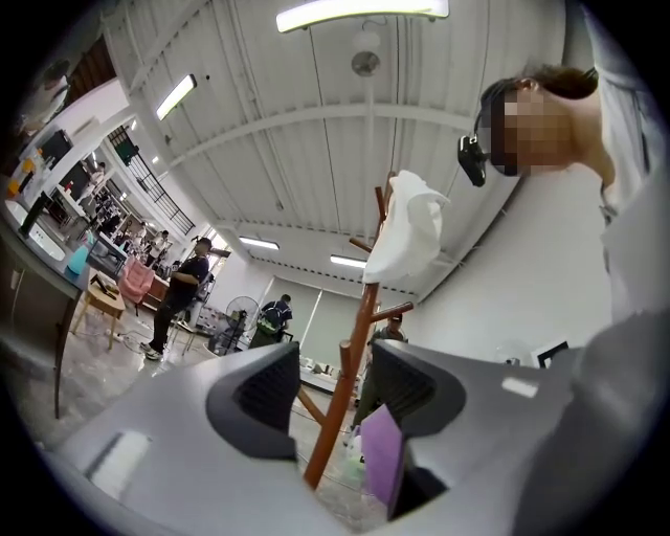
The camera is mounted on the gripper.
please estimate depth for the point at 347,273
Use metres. The depth of the point at 347,273 is 4.01 meters.
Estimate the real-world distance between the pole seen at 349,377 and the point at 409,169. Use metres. Taking depth into account, the pole seen at 349,377 and the point at 409,169 are 1.93 meters apart.
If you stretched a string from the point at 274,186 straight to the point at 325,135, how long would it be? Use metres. Going straight from the point at 274,186 to the point at 325,135 covers 1.19 meters.
